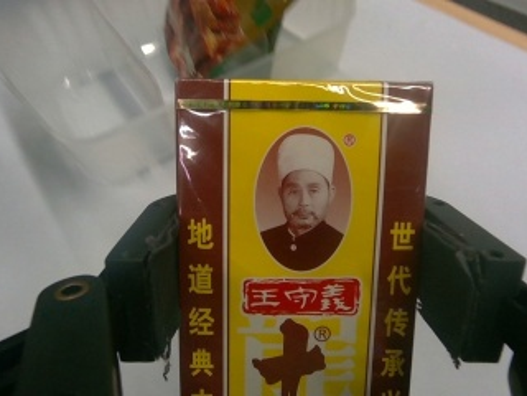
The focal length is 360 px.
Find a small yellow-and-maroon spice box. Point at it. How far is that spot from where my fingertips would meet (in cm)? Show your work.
Where the fingertips would meet: pixel (291, 218), depth ≈ 11.2 cm
Small yellow-and-maroon spice box: pixel (302, 240), depth ≈ 8.3 cm
Forward = object depth − fingertip depth = 8.3 − 11.2 = -2.9 cm
Right of the fingertips ≈ 0.0 cm
Down from the fingertips ≈ 0.3 cm
Straight-line distance = √(forward² + right² + down²) = √((-2.9)² + 0.0² + 0.3²) = 2.9 cm
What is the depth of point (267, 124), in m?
0.08
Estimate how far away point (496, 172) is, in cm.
23.4
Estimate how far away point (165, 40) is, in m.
0.32
